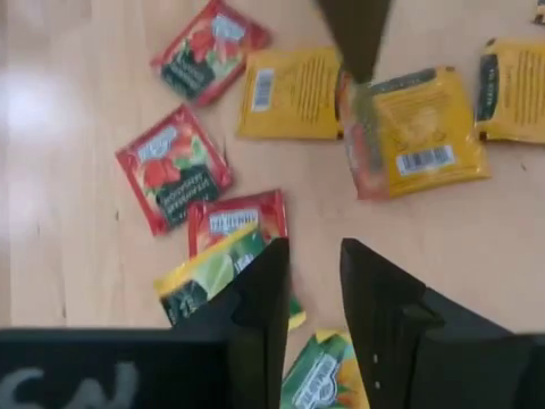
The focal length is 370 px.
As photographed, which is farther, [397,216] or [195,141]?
[195,141]

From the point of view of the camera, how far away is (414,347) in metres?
0.062

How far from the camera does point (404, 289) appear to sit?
3.03 inches

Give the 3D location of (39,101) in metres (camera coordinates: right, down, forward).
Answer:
(-0.198, -0.087, 0.315)

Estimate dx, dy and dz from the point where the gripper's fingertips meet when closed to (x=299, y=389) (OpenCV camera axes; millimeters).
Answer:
(2, 78, 85)

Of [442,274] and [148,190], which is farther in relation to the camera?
[148,190]

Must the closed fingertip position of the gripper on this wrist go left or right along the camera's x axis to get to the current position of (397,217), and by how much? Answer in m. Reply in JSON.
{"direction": "right", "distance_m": 0.059}

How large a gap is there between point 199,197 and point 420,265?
0.466 ft

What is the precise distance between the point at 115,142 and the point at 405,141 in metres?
0.207

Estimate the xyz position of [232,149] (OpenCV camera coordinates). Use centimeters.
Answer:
(-2.7, -3.7, 25.2)

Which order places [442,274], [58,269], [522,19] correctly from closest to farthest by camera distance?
[442,274] → [522,19] → [58,269]

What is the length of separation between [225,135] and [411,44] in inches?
5.32

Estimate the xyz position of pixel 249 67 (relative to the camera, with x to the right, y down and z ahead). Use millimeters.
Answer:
(-16, -96, 261)

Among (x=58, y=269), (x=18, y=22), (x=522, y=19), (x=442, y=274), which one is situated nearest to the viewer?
(x=442, y=274)

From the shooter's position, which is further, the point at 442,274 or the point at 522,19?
the point at 522,19

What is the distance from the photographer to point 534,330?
178 mm

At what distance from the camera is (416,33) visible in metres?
0.236

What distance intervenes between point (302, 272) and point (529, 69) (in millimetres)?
173

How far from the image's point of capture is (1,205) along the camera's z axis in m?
0.296

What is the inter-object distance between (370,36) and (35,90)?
0.998 feet

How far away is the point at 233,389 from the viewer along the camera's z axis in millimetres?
43

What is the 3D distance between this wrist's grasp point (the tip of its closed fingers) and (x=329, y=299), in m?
0.107

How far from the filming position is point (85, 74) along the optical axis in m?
0.308

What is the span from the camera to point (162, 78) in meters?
0.283

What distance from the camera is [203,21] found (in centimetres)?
28.5

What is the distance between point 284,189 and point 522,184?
0.437 ft

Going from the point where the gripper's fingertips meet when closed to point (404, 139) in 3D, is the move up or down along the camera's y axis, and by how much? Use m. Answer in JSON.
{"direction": "up", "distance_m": 0.057}
